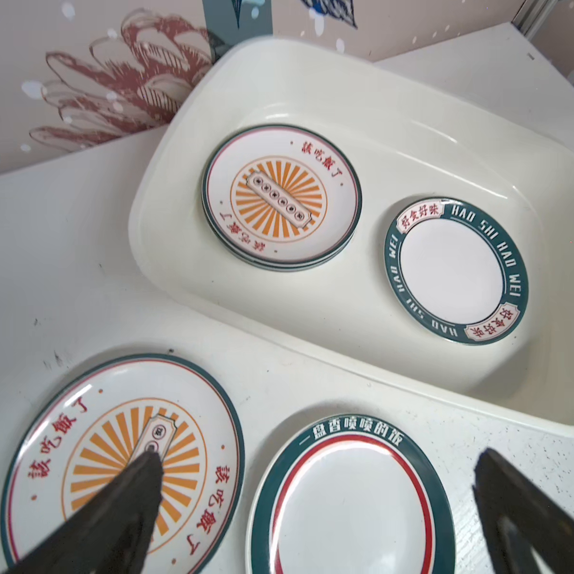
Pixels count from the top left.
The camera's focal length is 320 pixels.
Input: Splitting the image down the middle, would the right piece hold more or less of the teal-rimmed plate at pixel [451, 256] than the left piece?
Output: more
Input: If the robot was trying to centre the teal-rimmed plate at pixel [451, 256], did its aim overshoot to the right?
Output: no
Input: From the viewpoint of someone looking out from the camera, is the lettered plate at pixel [145, 403] on their right or left?
Output: left
Input: For a person standing where the camera is and facing the same way, which hand, left or right, is nearer to the lettered plate at pixel [145, 403]?
Output: left
